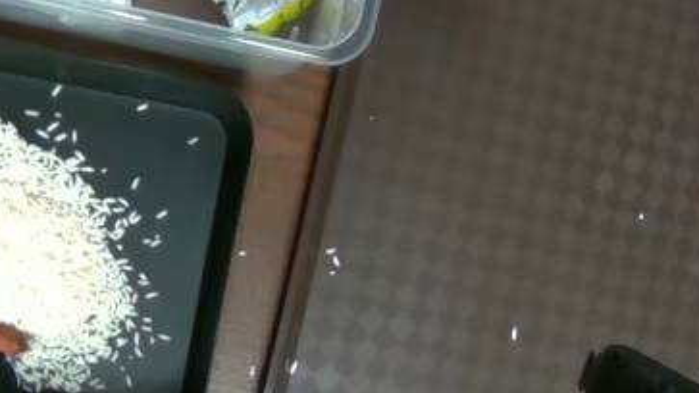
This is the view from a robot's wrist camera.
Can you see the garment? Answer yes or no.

no

